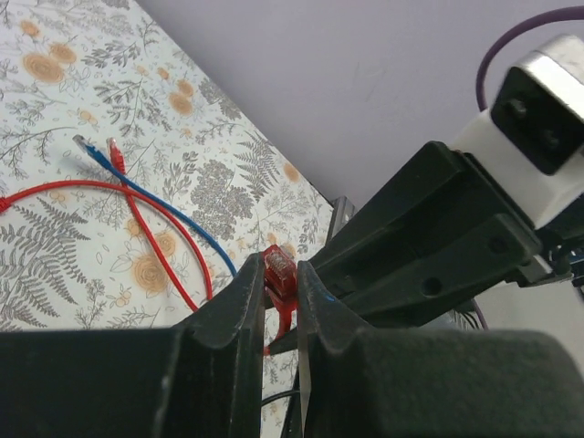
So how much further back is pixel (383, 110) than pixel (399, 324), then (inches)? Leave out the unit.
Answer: 17.4
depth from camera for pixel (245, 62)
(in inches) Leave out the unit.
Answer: 25.0
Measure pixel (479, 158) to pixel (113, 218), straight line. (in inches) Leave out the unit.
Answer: 14.0
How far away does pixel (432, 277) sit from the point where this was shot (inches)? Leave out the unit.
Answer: 6.4
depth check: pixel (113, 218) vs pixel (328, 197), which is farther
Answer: pixel (328, 197)
